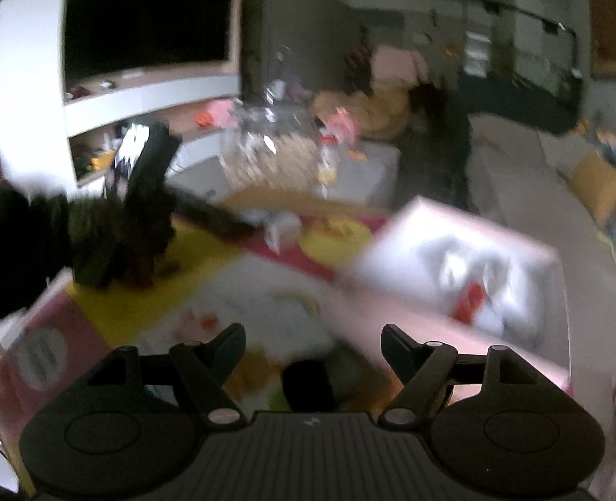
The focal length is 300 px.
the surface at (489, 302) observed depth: 250 mm
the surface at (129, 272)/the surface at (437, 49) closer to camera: The surface at (129, 272)
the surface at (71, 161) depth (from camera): 1347 mm
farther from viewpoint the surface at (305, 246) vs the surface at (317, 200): The surface at (317, 200)
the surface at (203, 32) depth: 1911 mm
